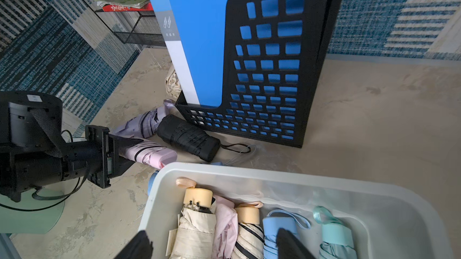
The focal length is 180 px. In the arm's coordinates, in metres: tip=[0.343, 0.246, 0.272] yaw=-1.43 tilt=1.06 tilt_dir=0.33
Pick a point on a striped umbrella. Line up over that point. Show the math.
Striped umbrella: at (248, 247)
Spot straight below the gripper: (258, 255)
Gap right in the picture ≈ -0.014 m
Gap up in the picture ≈ 0.009 m
Picture right, in the arm's axes = (cos(yaw), sin(yaw)) = (cos(-1.43), sin(-1.43)) = (0.140, -0.990)
Picture up, in the arm's axes = (-sin(yaw), cos(yaw)) = (0.990, 0.140)
Move = gap right · picture right + gap up · picture up = -0.014 · (0.140, -0.990) + 0.009 · (0.990, 0.140) = (0.007, 0.015) m
Goal = tip + move = (0.343, 0.246) + (0.007, 0.015) = (0.350, 0.261) m
Distance to move = √(0.007² + 0.015²) = 0.017 m
Lined up to begin with (within 0.02 m)? 0.017 < 0.02, so yes
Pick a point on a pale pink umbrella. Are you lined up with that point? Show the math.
Pale pink umbrella: at (224, 224)
Spot straight below the gripper: (258, 255)
Gap right in the picture ≈ -0.044 m
Gap up in the picture ≈ 0.037 m
Picture right, in the arm's axes = (cos(yaw), sin(yaw)) = (cos(-1.43), sin(-1.43)) = (0.140, -0.990)
Picture up, in the arm's axes = (-sin(yaw), cos(yaw)) = (0.990, 0.140)
Move = gap right · picture right + gap up · picture up = -0.044 · (0.140, -0.990) + 0.037 · (0.990, 0.140) = (0.030, 0.049) m
Goal = tip + move = (0.343, 0.246) + (0.030, 0.049) = (0.373, 0.295) m
Distance to move = √(0.030² + 0.049²) = 0.057 m
Lined up (within 0.02 m)? 0.057 ≥ 0.02, so no
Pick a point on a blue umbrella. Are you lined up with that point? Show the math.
Blue umbrella: at (269, 244)
Spot straight below the gripper: (258, 255)
Gap right in the picture ≈ 0.017 m
Gap up in the picture ≈ 0.012 m
Picture right, in the arm's axes = (cos(yaw), sin(yaw)) = (cos(-1.43), sin(-1.43)) = (0.140, -0.990)
Picture up, in the arm's axes = (-sin(yaw), cos(yaw)) = (0.990, 0.140)
Move = gap right · picture right + gap up · picture up = 0.017 · (0.140, -0.990) + 0.012 · (0.990, 0.140) = (0.014, -0.015) m
Goal = tip + move = (0.343, 0.246) + (0.014, -0.015) = (0.357, 0.231) m
Distance to move = √(0.014² + (-0.015)²) = 0.021 m
Lined up (within 0.02 m)? 0.021 ≥ 0.02, so no
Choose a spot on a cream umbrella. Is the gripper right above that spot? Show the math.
Cream umbrella: at (195, 241)
Spot straight below the gripper: (258, 255)
Gap right in the picture ≈ -0.074 m
Gap up in the picture ≈ 0.013 m
Picture right, in the arm's axes = (cos(yaw), sin(yaw)) = (cos(-1.43), sin(-1.43)) = (0.140, -0.990)
Picture up, in the arm's axes = (-sin(yaw), cos(yaw)) = (0.990, 0.140)
Move = gap right · picture right + gap up · picture up = -0.074 · (0.140, -0.990) + 0.013 · (0.990, 0.140) = (0.003, 0.075) m
Goal = tip + move = (0.343, 0.246) + (0.003, 0.075) = (0.346, 0.321) m
Distance to move = √(0.003² + 0.075²) = 0.075 m
Lined up (within 0.02 m)? 0.075 ≥ 0.02, so no
